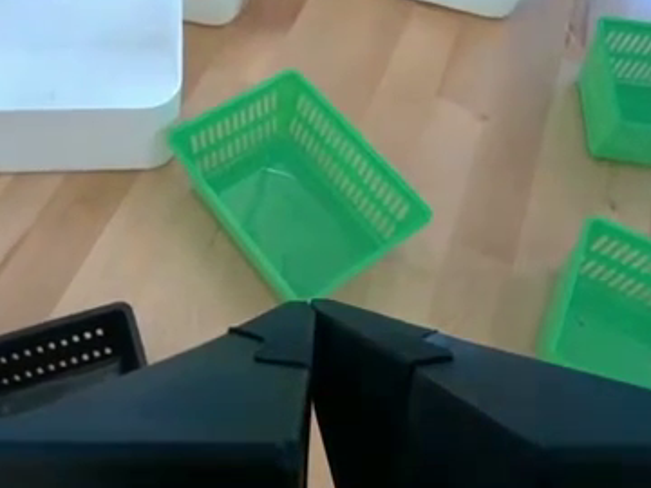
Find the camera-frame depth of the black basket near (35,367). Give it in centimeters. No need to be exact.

Approximately 33cm.

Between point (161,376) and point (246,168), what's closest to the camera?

Point (161,376).

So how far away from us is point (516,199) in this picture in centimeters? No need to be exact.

Approximately 49cm.

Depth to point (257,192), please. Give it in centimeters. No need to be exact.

Approximately 44cm.

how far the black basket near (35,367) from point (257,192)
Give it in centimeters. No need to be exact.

Approximately 20cm.

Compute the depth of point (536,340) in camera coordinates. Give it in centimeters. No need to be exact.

Approximately 43cm.

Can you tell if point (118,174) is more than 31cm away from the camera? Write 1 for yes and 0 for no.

1

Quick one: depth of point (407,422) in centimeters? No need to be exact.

Approximately 7cm.

